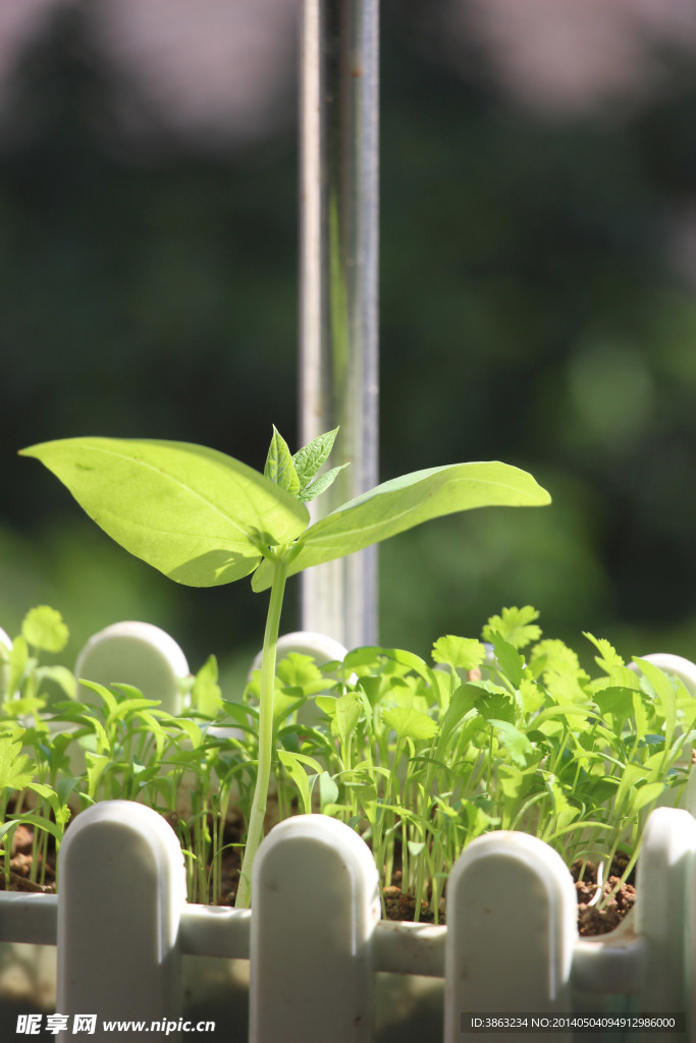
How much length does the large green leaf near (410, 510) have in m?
0.056 m

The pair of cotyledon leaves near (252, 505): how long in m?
0.101 m

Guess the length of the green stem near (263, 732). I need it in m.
0.071 m

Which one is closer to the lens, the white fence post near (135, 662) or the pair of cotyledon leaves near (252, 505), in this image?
the pair of cotyledon leaves

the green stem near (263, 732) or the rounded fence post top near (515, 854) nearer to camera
the rounded fence post top

